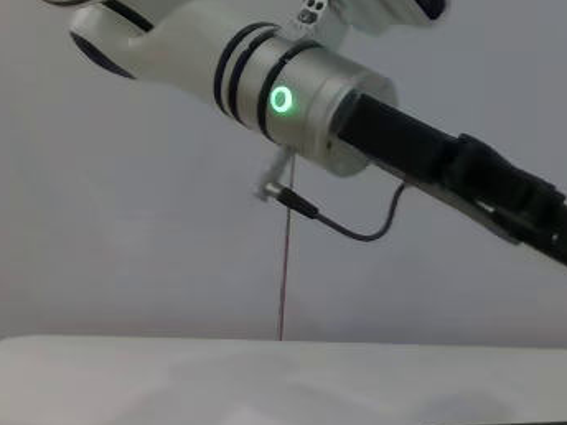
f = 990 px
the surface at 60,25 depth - 75 cm
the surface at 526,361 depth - 84 cm
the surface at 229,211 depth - 81 cm
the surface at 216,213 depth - 81 cm
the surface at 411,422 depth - 69 cm
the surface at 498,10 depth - 79 cm
